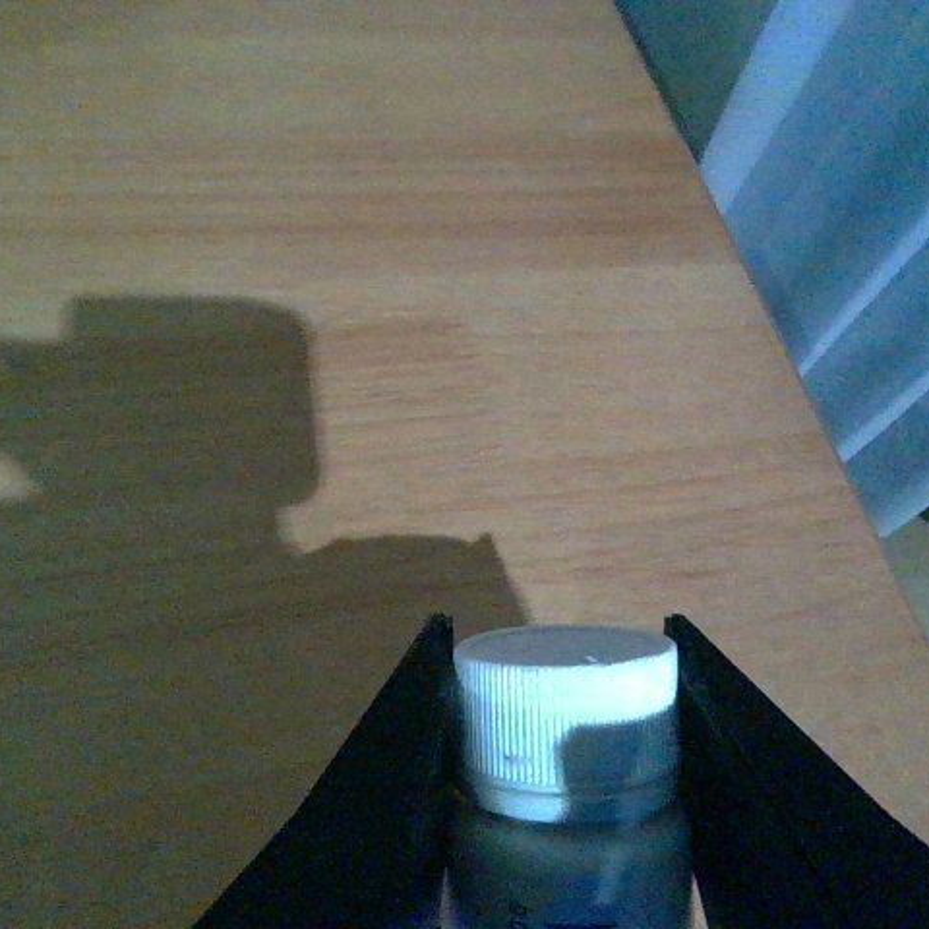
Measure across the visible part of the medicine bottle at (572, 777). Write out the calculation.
Physical size ≈ 2.2 cm
Edge pixels: (463, 777), (674, 777)
Size in pixels = 674 − 463 = 211 px
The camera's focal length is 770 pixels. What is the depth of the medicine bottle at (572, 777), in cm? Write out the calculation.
Depth = focal length × physical size ÷ size in pixels = 770 × 2.2 ÷ 211 = 8.0 cm
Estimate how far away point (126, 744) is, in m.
0.135
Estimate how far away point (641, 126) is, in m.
0.253
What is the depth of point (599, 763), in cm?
7.7
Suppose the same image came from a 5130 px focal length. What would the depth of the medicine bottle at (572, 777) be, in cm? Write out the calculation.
Depth = focal length × physical size ÷ size in pixels = 5130 × 2.2 ÷ 211 = 53.5 cm
